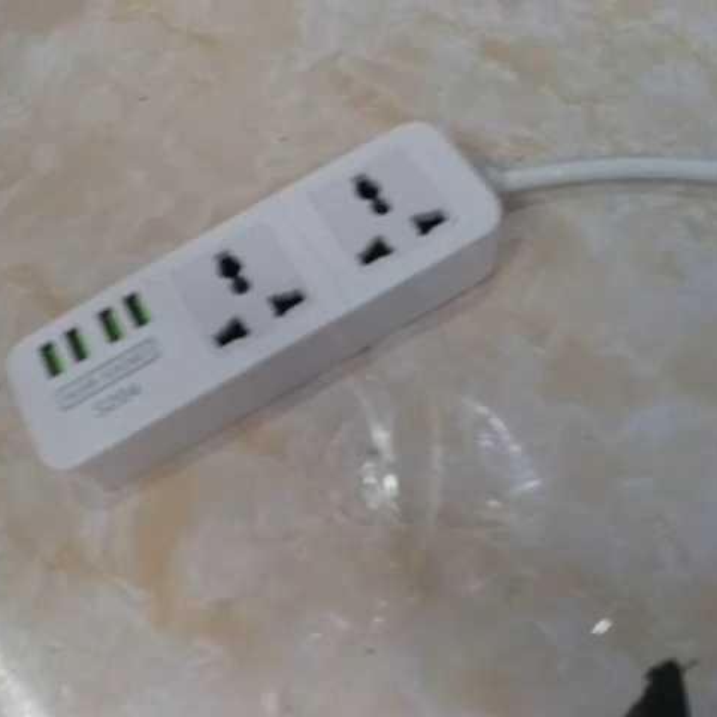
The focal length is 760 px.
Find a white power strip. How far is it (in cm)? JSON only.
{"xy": [375, 239], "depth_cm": 22.5}
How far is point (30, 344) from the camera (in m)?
0.24
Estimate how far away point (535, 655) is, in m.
0.20
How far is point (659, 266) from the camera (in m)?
0.24
